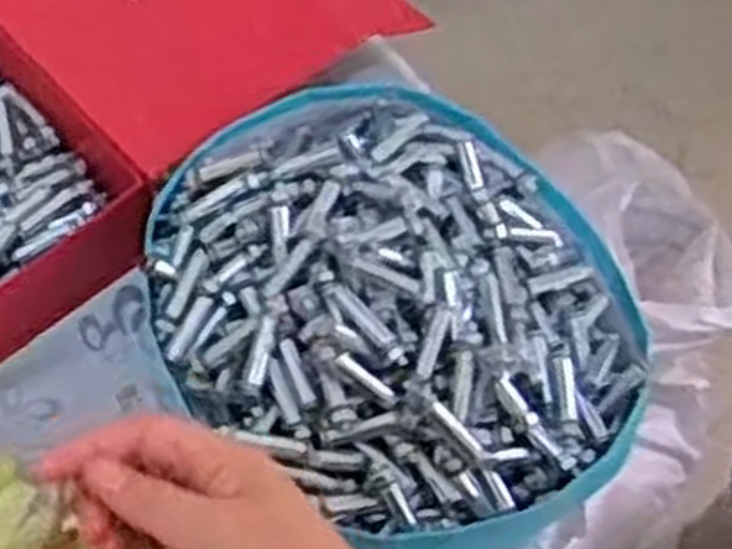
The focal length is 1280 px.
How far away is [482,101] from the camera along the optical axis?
1.877 m

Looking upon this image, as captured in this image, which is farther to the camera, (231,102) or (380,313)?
(231,102)

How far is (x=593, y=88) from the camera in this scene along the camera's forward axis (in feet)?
6.018

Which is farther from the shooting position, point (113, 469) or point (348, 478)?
point (348, 478)

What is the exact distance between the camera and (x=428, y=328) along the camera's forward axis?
2.309ft

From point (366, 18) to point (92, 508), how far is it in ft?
1.685

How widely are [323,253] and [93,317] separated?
188 mm

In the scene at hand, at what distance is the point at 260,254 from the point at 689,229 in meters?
1.148

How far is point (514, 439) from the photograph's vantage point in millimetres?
718

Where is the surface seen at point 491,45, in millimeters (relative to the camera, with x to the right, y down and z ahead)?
(175, -321, 1864)

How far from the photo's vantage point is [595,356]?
0.753 meters

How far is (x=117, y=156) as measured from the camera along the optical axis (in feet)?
2.621

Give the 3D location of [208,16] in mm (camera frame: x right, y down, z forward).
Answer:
(-105, -170, 862)

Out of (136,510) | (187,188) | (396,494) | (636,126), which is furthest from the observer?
(636,126)

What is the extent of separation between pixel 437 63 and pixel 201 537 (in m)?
1.512

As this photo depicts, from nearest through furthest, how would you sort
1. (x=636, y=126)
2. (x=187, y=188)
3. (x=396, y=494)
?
(x=396, y=494)
(x=187, y=188)
(x=636, y=126)

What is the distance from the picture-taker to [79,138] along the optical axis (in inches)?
32.65

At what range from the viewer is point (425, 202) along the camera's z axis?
0.759 meters

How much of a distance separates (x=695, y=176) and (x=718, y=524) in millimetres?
590

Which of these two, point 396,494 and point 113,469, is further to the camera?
point 396,494

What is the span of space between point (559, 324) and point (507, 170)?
0.107 m

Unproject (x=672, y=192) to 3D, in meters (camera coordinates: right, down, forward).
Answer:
(0.413, -0.109, 1.786)

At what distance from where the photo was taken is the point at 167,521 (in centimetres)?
44.1
